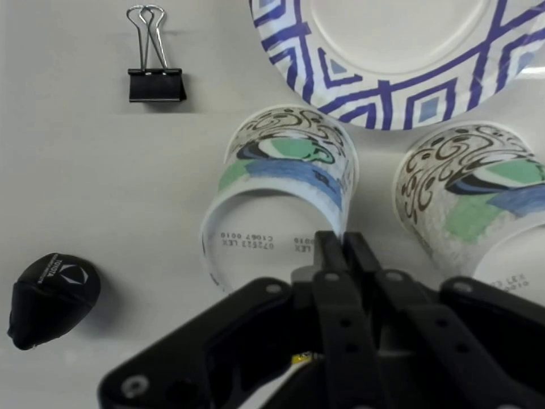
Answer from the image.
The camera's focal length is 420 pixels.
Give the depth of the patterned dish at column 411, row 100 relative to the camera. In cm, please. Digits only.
22.2
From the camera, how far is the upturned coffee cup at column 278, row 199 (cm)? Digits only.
16.3
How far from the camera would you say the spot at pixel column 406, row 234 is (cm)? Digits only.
28.4
